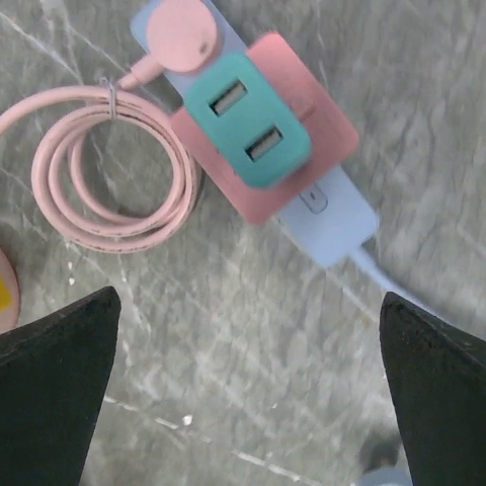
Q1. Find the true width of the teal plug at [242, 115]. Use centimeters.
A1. 2.5 centimeters

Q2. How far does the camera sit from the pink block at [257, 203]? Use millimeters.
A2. 185 millimeters

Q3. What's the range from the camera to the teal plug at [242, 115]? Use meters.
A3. 0.136 meters

